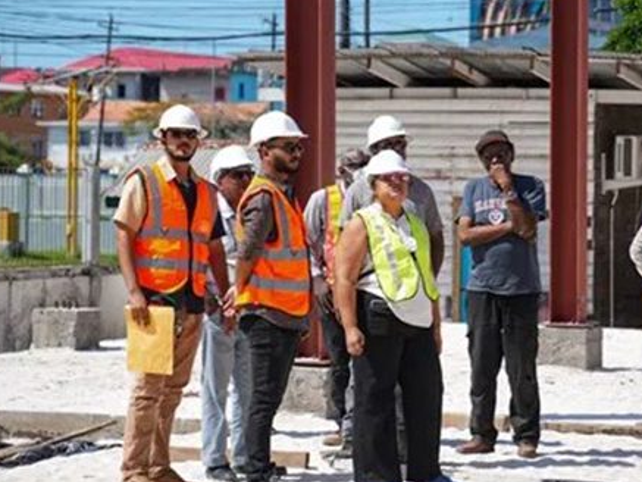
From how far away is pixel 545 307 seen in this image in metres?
24.4

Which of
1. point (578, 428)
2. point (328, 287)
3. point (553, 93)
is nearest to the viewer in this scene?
point (328, 287)

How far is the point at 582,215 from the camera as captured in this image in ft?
61.0

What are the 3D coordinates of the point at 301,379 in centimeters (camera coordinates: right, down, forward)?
(-14, 103, 1437)

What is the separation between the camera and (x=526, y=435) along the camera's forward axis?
39.5 ft

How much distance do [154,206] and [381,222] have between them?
122cm

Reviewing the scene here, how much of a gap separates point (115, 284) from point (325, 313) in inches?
633

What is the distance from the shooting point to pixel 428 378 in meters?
10.5

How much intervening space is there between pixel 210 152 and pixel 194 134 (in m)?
25.4

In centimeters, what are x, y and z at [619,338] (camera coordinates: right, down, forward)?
(354, 116, 2287)

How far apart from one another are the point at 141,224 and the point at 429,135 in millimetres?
17390

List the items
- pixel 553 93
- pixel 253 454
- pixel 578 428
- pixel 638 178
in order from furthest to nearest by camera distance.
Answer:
1. pixel 638 178
2. pixel 553 93
3. pixel 578 428
4. pixel 253 454

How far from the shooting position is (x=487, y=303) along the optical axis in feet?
39.7

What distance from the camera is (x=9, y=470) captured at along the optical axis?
1164 centimetres

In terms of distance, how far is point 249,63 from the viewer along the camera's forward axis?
27.6 meters

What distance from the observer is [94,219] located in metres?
26.9

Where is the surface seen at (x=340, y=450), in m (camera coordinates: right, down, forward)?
(0.12, 1.28, 11.86)

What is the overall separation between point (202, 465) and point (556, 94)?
787 cm

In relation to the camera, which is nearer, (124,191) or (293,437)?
(124,191)

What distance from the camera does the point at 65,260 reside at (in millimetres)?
27050

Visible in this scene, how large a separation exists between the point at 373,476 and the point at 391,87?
687 inches

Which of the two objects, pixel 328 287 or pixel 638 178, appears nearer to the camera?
pixel 328 287

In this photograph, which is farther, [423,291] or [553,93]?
[553,93]
